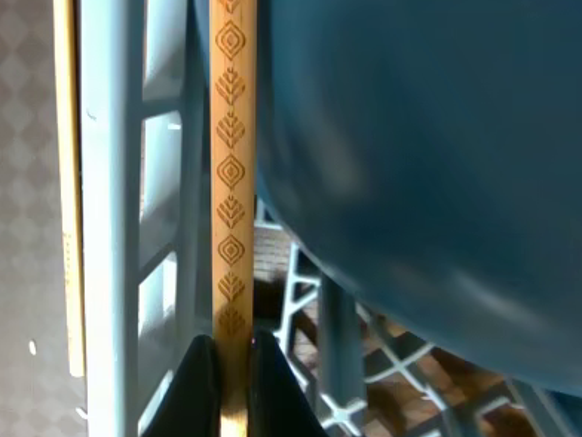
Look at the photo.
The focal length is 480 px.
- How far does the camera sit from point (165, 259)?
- 13.1 cm.
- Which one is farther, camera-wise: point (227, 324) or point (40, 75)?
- Point (40, 75).
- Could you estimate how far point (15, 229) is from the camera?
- 20.9 cm.
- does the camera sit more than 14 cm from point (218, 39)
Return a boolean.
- False
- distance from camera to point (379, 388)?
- 21.6 cm.
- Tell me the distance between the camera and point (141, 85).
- 9.6 cm.
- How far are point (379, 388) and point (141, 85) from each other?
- 17.0 cm.
